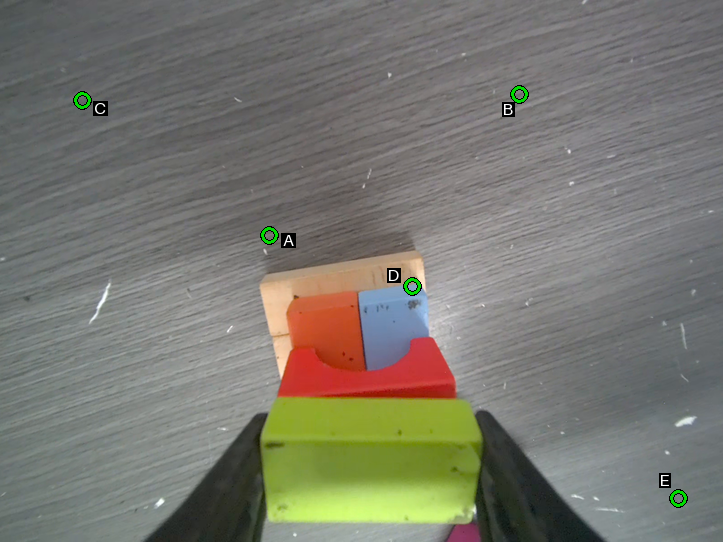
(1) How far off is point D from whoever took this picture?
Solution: approximately 13.6 cm
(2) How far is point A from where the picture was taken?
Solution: approximately 14.6 cm
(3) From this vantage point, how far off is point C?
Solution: approximately 12.8 cm
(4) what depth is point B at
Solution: approximately 13.5 cm
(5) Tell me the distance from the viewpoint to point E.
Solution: approximately 20.3 cm
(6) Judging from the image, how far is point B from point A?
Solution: approximately 13.1 cm
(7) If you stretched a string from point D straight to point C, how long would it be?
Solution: approximately 15.9 cm
